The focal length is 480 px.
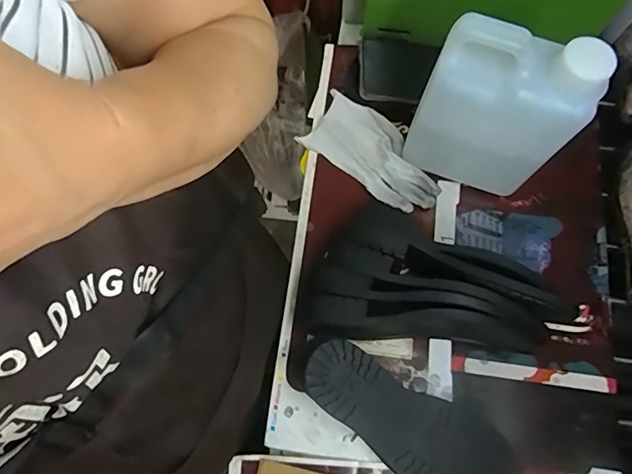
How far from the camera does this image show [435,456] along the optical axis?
42.3 cm

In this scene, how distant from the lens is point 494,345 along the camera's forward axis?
460 mm

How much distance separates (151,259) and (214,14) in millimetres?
132

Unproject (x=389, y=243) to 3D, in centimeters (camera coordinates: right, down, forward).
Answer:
(6.9, 0.6, 45.0)

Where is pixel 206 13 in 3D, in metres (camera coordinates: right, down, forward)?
(-0.057, -0.116, 0.246)

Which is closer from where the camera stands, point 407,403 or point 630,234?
point 407,403

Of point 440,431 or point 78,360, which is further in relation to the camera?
point 440,431

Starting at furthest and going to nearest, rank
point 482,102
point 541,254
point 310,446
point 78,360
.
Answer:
point 541,254 > point 310,446 > point 482,102 > point 78,360

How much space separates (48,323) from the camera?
7.23 inches

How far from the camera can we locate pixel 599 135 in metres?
0.589

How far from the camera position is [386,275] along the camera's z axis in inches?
17.33

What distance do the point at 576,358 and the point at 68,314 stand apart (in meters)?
0.470

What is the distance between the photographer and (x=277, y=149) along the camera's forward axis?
1.138m

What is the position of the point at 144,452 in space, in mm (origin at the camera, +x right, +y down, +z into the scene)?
(-111, 139, 306)

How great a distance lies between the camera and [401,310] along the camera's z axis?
1.393ft

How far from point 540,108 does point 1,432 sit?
0.416 m

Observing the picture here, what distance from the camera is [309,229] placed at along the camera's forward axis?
520mm

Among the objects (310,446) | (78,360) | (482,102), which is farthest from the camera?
(310,446)

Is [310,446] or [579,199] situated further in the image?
[579,199]

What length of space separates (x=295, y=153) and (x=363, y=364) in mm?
776

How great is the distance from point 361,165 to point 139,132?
0.410 m

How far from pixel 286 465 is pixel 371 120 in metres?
0.367

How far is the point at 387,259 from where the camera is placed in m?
0.444
